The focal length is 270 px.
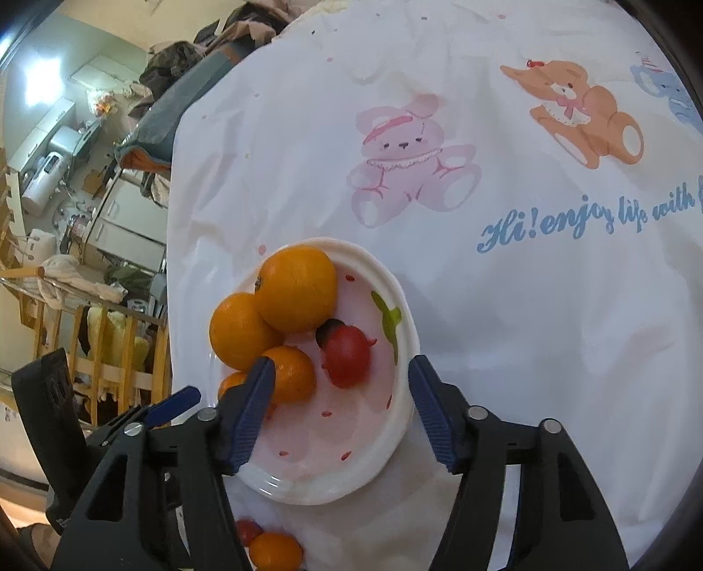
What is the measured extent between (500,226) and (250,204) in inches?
10.40

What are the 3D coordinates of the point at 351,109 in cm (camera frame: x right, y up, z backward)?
(1.1, 20.1, -25.0)

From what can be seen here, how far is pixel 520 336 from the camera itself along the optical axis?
0.371 feet

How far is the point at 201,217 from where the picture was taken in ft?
1.058

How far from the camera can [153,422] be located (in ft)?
0.554

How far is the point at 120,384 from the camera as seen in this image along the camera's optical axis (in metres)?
1.136

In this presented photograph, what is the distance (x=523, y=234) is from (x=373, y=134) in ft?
0.557

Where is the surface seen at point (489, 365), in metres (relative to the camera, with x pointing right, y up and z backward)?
(0.076, -0.037, -0.120)

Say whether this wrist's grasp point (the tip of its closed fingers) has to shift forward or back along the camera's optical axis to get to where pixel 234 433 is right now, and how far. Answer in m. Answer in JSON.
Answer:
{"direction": "back", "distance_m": 0.059}

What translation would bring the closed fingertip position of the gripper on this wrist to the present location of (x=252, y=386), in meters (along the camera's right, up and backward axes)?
(-0.034, 0.001, 0.037)

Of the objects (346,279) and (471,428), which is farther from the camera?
(346,279)

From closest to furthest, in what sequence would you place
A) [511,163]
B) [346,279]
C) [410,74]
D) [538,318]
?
1. [538,318]
2. [511,163]
3. [346,279]
4. [410,74]

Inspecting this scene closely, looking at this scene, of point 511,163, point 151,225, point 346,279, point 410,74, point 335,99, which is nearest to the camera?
point 511,163

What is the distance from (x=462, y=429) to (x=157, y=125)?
0.544 m

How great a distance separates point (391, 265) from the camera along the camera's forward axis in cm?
17.7

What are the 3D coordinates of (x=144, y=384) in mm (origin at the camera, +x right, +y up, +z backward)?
(-1134, -530, -1193)

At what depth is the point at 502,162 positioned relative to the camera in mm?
138

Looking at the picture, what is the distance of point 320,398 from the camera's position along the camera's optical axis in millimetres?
184

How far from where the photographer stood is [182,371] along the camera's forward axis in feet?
0.834

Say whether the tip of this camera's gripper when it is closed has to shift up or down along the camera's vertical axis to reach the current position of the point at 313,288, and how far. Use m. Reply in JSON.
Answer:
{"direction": "up", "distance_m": 0.039}

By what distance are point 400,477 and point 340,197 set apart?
0.211 metres

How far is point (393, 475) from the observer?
128 millimetres

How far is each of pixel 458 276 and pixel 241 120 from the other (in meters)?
0.432

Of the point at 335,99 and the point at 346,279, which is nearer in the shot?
the point at 346,279

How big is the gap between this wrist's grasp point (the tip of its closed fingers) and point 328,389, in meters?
0.063

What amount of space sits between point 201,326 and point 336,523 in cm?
23.6
